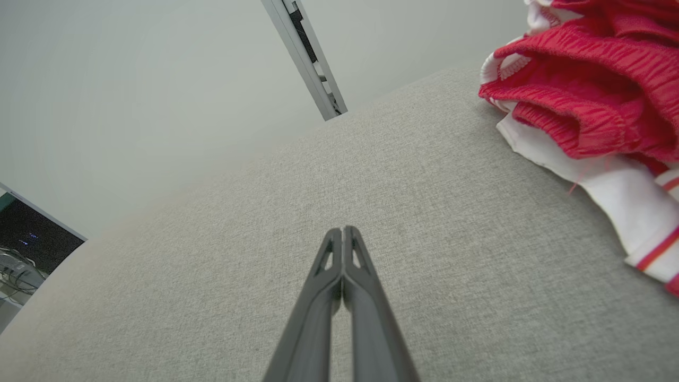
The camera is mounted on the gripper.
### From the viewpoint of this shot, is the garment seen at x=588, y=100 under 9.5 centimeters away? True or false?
false

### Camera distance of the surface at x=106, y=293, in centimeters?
approx. 29.2 centimeters

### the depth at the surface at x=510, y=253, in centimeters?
approx. 14.0 centimeters

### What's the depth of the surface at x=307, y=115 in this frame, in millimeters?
approx. 678 millimeters

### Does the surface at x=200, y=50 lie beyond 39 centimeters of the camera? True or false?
true

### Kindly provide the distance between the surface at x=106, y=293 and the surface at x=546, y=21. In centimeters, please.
approx. 46.4 centimeters

